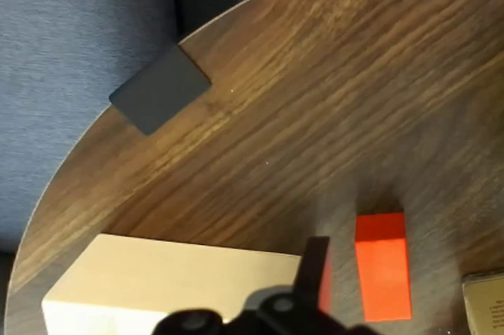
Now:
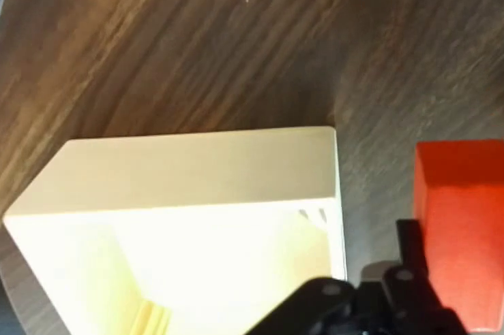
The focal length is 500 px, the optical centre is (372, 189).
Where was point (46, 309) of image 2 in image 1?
out of view
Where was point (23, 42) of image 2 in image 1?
[90, 161]
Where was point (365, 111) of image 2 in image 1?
[340, 251]
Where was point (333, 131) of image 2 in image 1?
hidden
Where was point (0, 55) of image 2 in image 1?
[69, 167]
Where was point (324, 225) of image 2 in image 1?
out of view
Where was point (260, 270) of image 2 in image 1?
out of view
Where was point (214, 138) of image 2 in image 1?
[217, 252]
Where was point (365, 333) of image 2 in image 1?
on the gripper
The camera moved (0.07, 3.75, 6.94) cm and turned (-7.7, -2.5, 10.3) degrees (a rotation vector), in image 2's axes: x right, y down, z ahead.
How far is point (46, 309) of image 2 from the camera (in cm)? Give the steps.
In image 1: out of view, so can't triangulate
Depth by eye ≈ 31.4 cm
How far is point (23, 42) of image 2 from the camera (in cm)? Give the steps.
In image 1: (90, 161)
Lens distortion: small
With the camera's turn undone = (90, 161) rotated by (7.7, 2.5, -10.3) degrees = (109, 143)
Shift in y = 143 − 42 = 101 px
Pixels from centre = 143 − 189 = -46 px
Depth = (focal length × move down − pixels from centre × move ahead) ÷ shift = (500 × 3.75 − (-46) × 6.94) ÷ 101 = (1875 − (-319.24)) ÷ 101 = 2194.24 ÷ 101 = 21.7 cm
